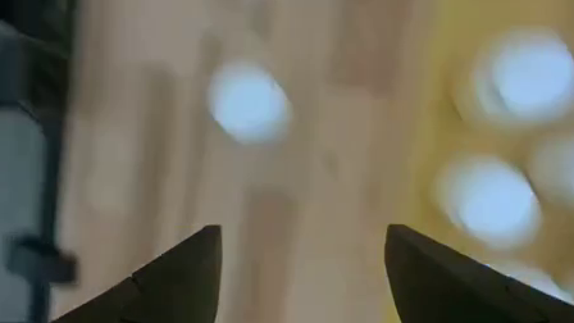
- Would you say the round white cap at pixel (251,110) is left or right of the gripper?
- left
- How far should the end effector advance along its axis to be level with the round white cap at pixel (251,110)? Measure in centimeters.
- ~12.0cm
